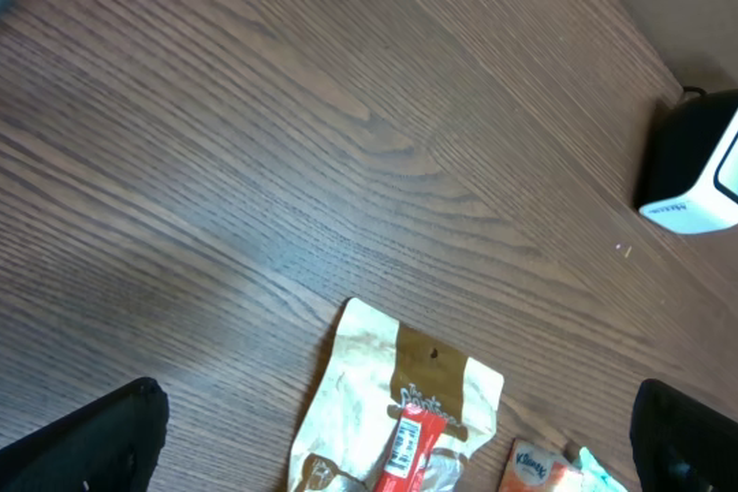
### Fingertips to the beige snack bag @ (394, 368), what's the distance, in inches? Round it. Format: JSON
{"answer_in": 8}

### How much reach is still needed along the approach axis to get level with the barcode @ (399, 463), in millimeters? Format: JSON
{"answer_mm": 112}

